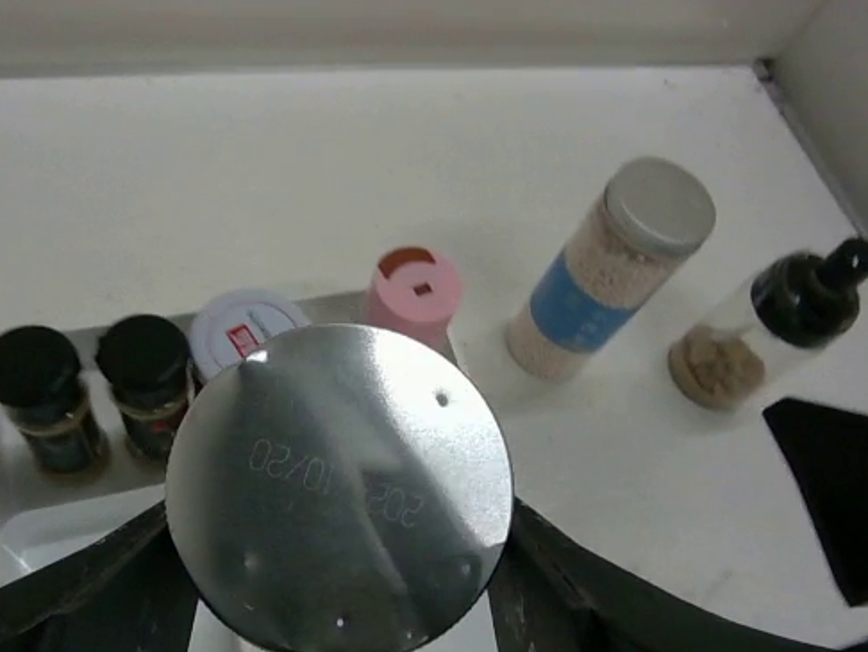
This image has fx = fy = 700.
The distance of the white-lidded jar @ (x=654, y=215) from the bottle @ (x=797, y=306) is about 12 cm.
